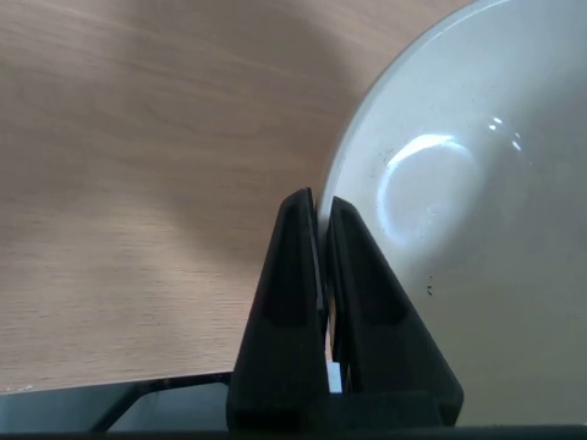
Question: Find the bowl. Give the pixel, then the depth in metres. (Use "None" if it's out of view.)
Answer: (510, 209), 0.194 m

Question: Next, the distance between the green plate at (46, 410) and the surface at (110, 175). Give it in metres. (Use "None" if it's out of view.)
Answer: None

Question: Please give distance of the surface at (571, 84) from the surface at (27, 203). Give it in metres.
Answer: 0.215 m.

